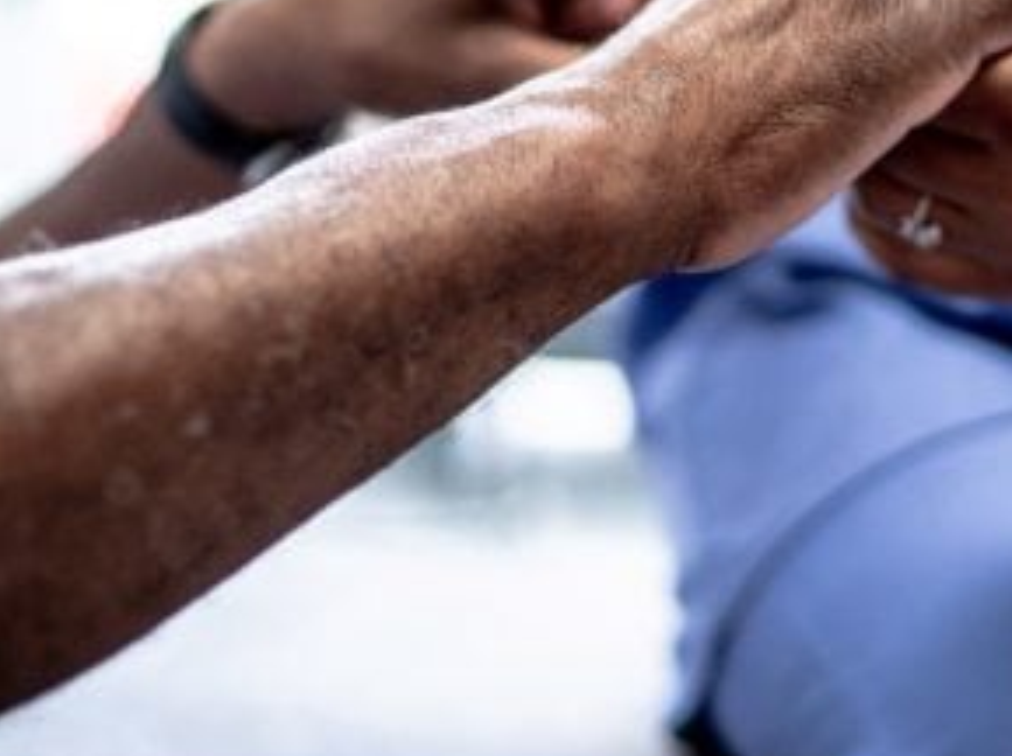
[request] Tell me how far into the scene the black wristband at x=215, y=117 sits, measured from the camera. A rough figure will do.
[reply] About 88 cm
